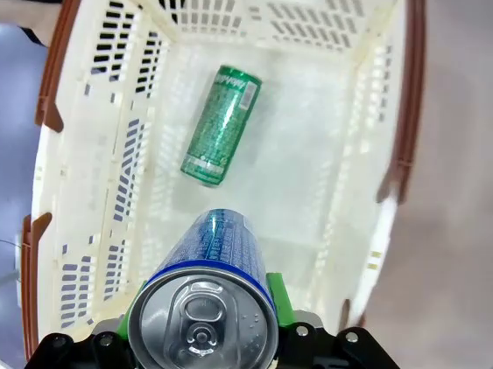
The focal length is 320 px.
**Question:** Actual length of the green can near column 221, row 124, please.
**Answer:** 0.128m

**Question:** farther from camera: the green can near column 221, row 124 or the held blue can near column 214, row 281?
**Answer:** the green can

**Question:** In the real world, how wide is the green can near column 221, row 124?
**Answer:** 0.049m

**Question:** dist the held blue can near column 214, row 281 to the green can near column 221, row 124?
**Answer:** 0.247m

